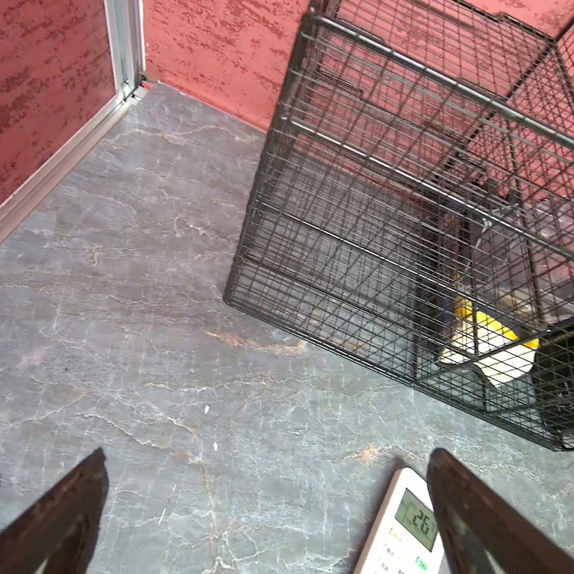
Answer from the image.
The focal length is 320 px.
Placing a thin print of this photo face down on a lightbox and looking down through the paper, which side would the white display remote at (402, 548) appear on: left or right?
left

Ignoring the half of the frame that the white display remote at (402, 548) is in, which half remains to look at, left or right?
left

